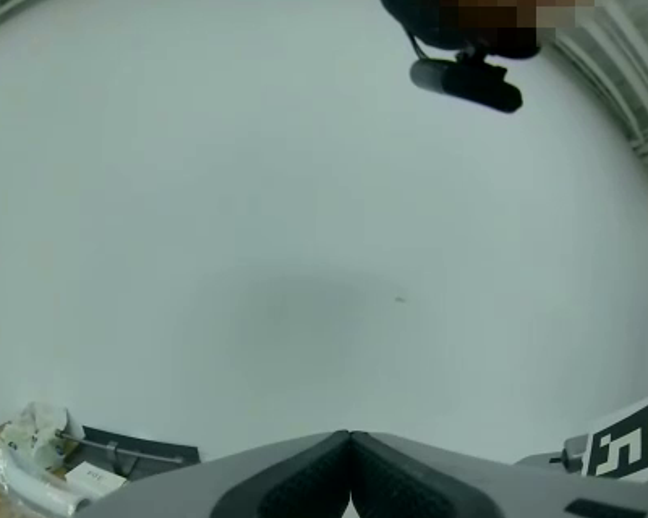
Q: Tell me which of the surface at (349, 416) and the surface at (216, 140) is more distant from the lens.
A: surface at (216, 140)
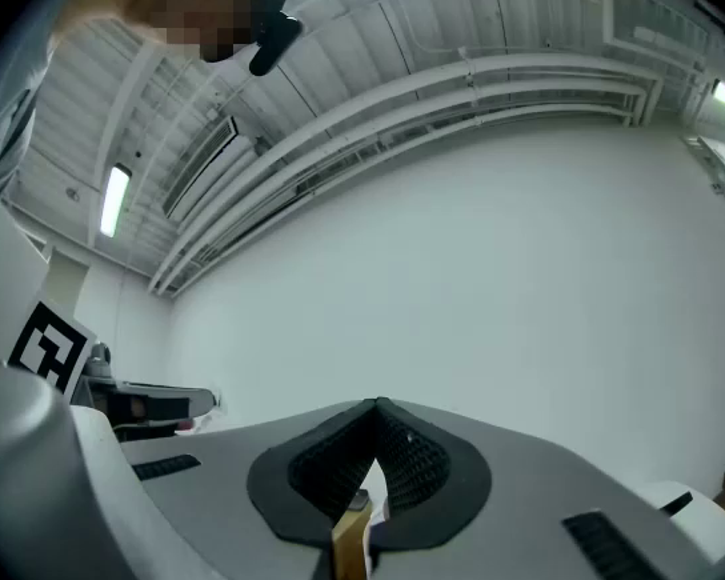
Q: Tell me which of the surface at (496, 407) and the surface at (416, 256) is more distant from the lens.
A: surface at (416, 256)
